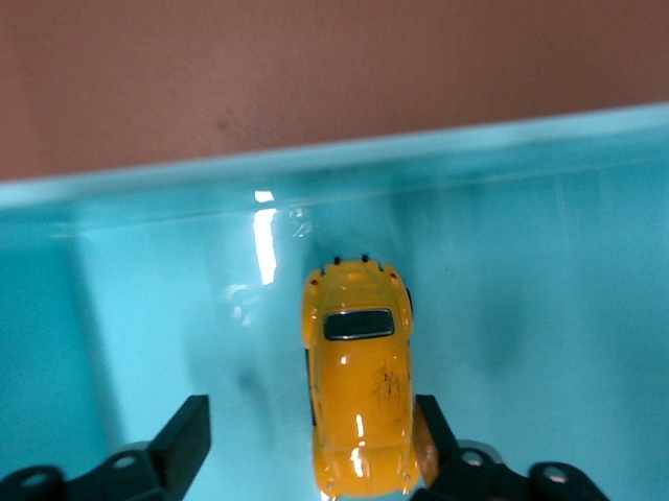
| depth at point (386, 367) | 13.7 cm. |
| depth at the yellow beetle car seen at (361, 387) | 13.7 cm. |
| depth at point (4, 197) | 17.3 cm. |
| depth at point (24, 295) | 14.8 cm. |
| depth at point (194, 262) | 17.5 cm. |
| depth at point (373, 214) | 17.4 cm. |
